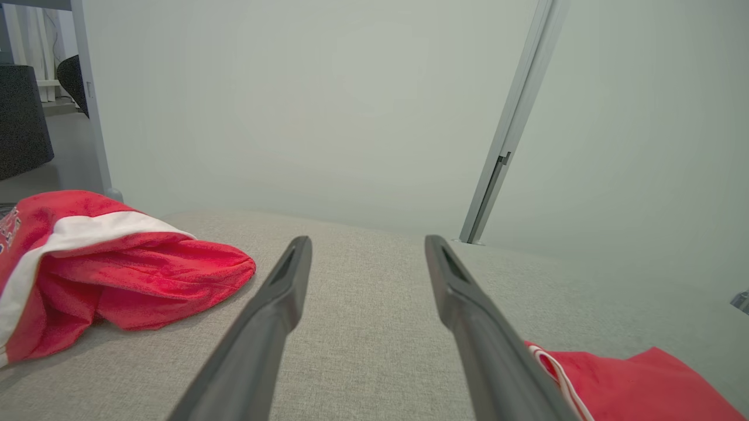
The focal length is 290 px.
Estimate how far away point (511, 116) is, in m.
0.685
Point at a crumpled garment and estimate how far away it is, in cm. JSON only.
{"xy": [106, 269], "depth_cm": 21.0}
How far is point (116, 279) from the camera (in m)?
0.212
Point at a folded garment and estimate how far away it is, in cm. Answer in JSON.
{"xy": [637, 380], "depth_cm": 22.3}
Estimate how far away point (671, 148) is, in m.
0.703
